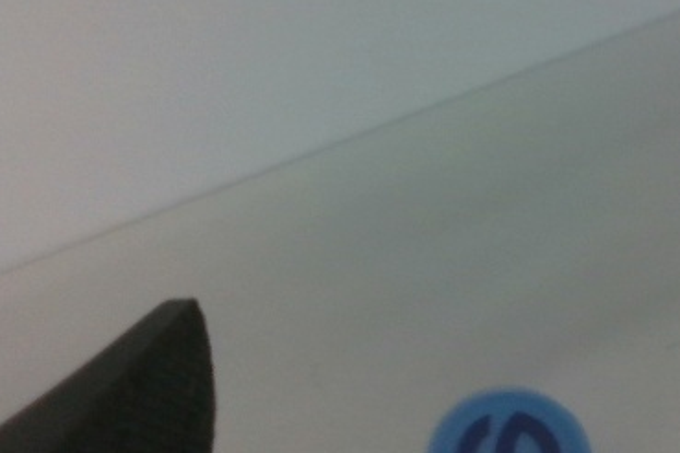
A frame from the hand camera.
The gripper is lined up with the blue cap located at (509, 437) once it moves 3 cm right and 18 cm down.
To be level with the blue cap located at (509, 437), the gripper must still advance 19 cm.
